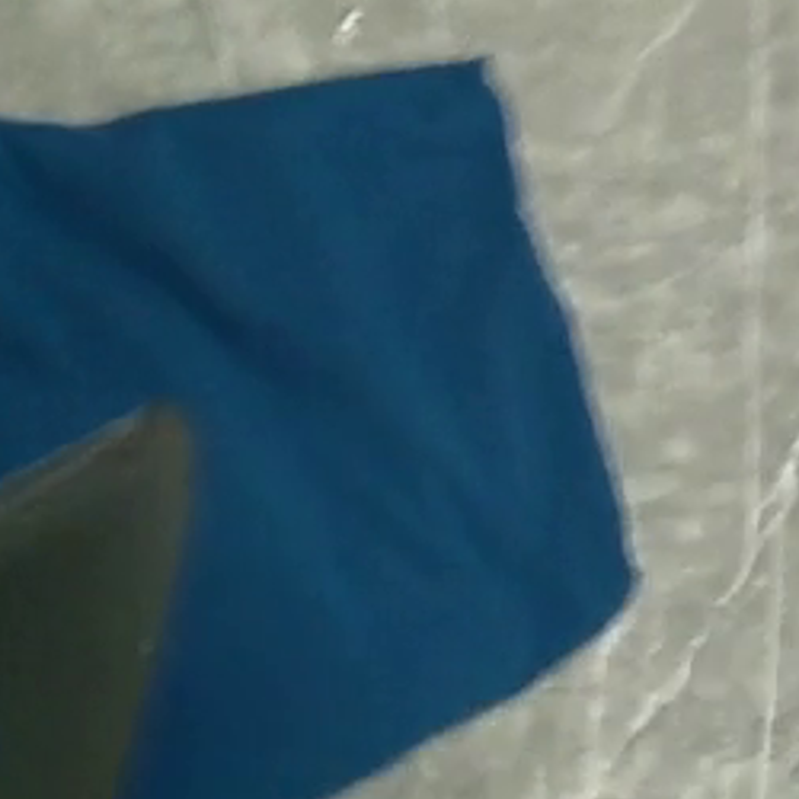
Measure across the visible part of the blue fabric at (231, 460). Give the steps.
Physical size ≈ 21.5 cm
Opposite edges: (126, 121), (333, 789)
Size in pixels = sqrt((333 - 126)^2 + (789 - 121)^2) = 699 px
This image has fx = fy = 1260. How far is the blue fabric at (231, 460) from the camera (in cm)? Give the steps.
Depth = focal length * physical size / size in pixels = 1260 * 21.5 / 699 = 38.8 cm
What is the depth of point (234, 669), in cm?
36.8
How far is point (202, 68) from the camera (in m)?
0.414
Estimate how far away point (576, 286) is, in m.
0.520
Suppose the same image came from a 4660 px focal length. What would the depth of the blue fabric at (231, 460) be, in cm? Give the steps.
Depth = focal length * physical size / size in pixels = 4660 * 21.5 / 699 = 143.3 cm
